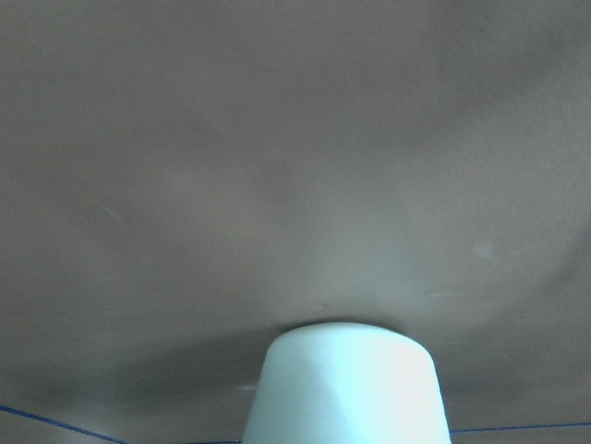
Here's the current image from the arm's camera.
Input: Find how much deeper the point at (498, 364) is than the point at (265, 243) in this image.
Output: 8 cm.
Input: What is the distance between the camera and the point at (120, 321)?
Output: 14 cm.
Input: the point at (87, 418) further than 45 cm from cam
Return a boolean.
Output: False
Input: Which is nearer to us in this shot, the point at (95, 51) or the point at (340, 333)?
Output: The point at (95, 51).
